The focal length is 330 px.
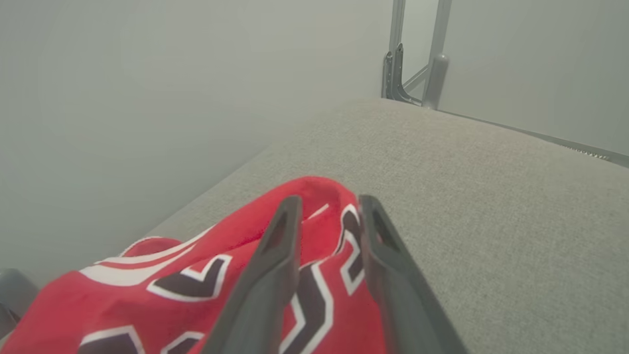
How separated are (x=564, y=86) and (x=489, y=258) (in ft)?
2.287

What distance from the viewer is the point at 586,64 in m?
0.671

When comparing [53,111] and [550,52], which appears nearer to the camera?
[53,111]

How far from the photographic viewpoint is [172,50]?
493mm

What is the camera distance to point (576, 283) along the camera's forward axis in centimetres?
24.1

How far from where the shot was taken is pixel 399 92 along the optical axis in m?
1.020

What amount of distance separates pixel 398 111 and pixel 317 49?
33.9 centimetres

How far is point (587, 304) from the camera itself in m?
0.228

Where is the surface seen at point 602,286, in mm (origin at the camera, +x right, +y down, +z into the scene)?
(220, 84, 238)

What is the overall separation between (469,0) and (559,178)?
60.6 cm

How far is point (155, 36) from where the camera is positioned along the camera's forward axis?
0.465 m

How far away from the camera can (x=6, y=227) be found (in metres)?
0.429

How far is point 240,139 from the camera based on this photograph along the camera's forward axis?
675 millimetres

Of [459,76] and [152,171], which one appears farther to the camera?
[459,76]

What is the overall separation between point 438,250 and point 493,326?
0.221ft

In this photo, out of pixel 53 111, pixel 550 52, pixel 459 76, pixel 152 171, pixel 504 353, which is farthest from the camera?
pixel 459 76

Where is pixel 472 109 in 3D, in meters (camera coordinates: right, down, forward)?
(0.439, -0.186, 0.888)

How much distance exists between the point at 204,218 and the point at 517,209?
302 mm

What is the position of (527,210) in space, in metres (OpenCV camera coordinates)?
(0.202, 0.032, 0.302)

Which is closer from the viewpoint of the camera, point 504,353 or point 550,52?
point 504,353

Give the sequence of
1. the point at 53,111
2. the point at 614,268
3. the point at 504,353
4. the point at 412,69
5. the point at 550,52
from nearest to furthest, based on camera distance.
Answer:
the point at 504,353, the point at 614,268, the point at 53,111, the point at 550,52, the point at 412,69

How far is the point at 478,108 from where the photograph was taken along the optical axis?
2.885ft

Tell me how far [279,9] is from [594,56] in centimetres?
67.9
